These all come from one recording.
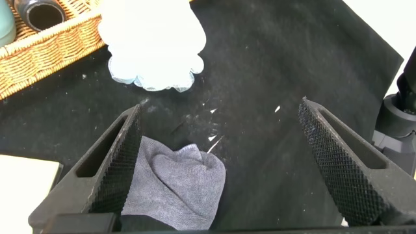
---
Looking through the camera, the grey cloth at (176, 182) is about 0.23 m away.
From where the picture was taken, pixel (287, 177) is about 0.34 m away.
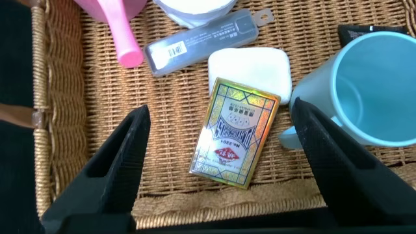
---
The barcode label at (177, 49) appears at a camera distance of 0.23 m.
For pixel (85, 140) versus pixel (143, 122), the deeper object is pixel (85, 140).
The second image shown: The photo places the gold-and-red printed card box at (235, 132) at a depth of 0.21 m.
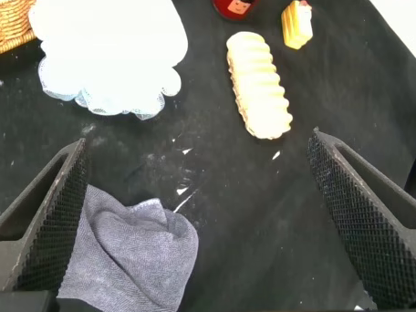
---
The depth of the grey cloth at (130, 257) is 0.21 m.
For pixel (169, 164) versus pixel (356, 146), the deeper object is pixel (356, 146).
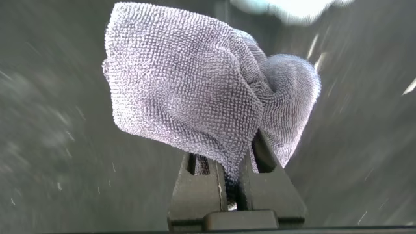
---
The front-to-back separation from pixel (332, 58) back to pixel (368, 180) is 0.04 m.
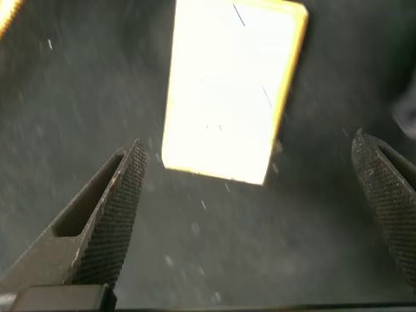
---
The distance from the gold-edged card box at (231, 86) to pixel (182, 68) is 0.03 m.
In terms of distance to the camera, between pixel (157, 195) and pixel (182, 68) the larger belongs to pixel (157, 195).
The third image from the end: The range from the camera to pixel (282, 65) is 0.46 m.
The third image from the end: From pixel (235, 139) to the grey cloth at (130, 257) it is 0.20 m.
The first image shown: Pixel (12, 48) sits 0.21 m from the camera.
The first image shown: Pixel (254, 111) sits 0.37 m from the camera.
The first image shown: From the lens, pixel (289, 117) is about 0.39 m away.
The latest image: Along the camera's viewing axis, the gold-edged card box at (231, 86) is 0.14 m out.
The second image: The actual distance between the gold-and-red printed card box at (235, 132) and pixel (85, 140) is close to 0.16 m.
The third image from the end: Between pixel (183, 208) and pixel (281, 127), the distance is 0.16 m.
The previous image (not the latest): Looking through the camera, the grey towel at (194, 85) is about 0.08 m away.
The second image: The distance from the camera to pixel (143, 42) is 0.25 m.
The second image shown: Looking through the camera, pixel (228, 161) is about 0.21 m away.
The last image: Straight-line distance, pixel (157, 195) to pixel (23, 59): 0.11 m.
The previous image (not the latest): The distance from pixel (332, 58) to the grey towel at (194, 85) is 0.19 m.
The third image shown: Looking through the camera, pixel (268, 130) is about 0.37 m away.
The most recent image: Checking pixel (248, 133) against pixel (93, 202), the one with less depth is pixel (93, 202).
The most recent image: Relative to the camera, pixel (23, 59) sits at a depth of 0.17 m.
